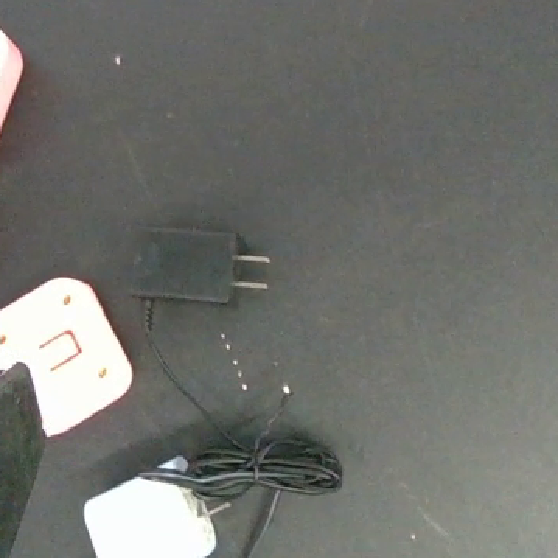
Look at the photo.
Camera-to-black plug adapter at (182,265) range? 288 mm
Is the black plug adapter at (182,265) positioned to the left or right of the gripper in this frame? left
